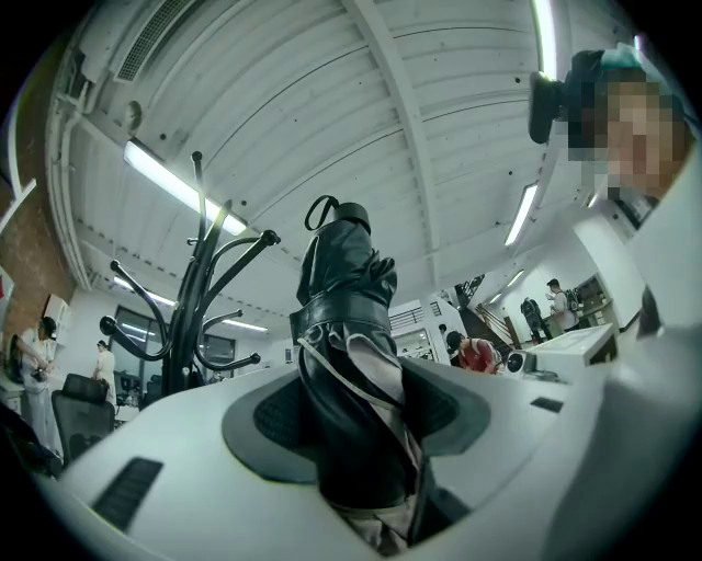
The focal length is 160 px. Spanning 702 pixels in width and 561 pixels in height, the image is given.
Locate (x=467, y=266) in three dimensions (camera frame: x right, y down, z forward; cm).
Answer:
(263.1, -27.6, 337.0)

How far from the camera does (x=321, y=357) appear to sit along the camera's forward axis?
0.087 metres

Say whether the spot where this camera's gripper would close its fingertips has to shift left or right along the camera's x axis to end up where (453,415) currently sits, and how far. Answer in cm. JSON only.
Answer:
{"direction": "right", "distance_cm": 3.4}

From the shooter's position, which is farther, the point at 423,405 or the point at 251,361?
the point at 251,361

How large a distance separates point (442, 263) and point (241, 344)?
5.490 metres

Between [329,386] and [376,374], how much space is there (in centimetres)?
2.6

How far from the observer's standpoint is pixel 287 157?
118.0 centimetres

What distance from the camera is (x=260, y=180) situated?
128.9cm

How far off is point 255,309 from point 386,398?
13.219 feet

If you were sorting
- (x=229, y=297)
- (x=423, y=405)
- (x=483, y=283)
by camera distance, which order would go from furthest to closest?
(x=483, y=283) > (x=229, y=297) > (x=423, y=405)

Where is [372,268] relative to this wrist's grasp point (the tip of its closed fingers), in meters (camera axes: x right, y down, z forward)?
(0.005, -0.060, 0.003)

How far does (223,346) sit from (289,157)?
4912 mm

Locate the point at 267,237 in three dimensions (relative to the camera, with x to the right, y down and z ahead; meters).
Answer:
(-0.113, -0.055, 0.200)

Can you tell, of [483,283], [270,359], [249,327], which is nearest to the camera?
[249,327]

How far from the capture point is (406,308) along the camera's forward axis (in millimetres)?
3906

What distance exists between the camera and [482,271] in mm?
3305

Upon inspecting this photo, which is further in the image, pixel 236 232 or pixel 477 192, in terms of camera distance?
pixel 477 192

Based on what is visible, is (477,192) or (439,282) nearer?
(477,192)

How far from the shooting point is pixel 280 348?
4.265 meters

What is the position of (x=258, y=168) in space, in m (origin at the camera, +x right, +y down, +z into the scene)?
(-0.840, -0.983, 1.191)

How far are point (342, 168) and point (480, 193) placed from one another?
5.970ft

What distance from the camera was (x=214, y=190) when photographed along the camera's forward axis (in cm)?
121.4

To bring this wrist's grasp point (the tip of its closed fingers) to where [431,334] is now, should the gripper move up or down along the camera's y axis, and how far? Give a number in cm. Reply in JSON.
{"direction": "down", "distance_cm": 117.1}

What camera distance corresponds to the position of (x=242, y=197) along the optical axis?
1.385m

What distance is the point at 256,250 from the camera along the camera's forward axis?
201 mm

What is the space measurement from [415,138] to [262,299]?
11.515 ft

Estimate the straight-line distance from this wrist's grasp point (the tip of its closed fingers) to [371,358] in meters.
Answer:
0.026
